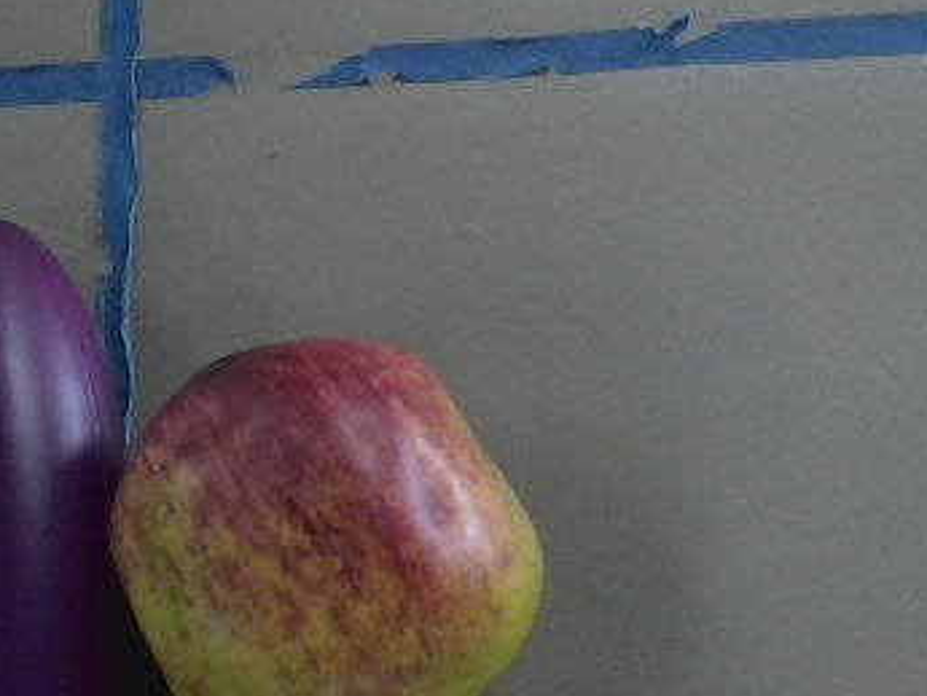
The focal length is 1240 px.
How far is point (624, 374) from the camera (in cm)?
27.2
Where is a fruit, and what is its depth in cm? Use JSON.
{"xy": [329, 552], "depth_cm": 19.8}
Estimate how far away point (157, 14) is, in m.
0.299
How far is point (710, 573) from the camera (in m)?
0.261
